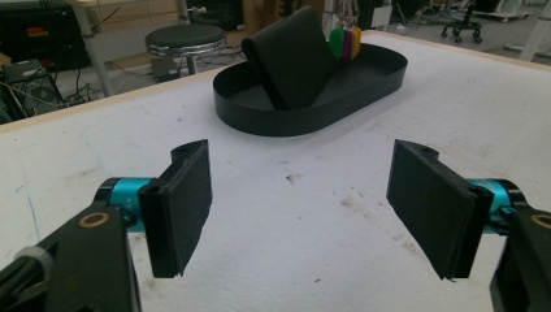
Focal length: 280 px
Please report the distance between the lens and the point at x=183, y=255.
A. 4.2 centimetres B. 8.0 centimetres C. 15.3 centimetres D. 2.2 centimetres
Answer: B
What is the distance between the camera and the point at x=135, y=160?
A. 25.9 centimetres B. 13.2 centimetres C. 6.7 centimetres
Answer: A
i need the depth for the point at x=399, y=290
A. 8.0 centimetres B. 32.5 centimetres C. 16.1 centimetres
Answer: C
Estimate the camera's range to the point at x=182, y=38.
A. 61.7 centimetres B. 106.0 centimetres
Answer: B
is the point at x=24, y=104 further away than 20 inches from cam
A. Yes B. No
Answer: A
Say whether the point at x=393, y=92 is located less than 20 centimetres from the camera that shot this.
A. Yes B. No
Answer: B
